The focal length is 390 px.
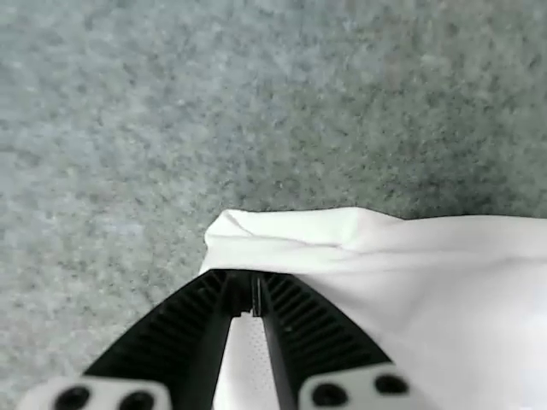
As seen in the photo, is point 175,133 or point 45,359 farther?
point 45,359

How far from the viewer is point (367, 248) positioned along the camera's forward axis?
11.0cm

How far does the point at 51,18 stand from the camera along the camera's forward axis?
93mm

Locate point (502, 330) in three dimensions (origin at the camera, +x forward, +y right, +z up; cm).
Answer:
(11.6, 7.1, -3.9)

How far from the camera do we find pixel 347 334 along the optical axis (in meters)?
0.091

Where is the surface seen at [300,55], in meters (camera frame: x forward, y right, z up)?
(0.097, 0.009, 0.036)

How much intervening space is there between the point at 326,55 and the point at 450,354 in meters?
0.096

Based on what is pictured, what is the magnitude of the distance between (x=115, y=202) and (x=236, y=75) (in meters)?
0.049

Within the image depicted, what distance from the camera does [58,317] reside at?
12.5cm

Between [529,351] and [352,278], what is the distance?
0.060 meters

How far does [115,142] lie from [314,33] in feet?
0.192

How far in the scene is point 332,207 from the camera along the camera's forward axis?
0.112 m

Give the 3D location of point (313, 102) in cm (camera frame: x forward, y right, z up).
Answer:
(10.1, 1.3, 2.6)

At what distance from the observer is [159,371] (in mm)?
81

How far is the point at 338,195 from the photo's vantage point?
4.38 inches

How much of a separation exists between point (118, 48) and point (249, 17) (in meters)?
0.033

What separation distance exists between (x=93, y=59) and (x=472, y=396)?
149 mm

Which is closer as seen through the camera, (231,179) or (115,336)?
(231,179)

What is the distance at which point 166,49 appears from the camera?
0.096 m

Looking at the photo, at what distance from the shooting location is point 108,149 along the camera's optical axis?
4.14 inches
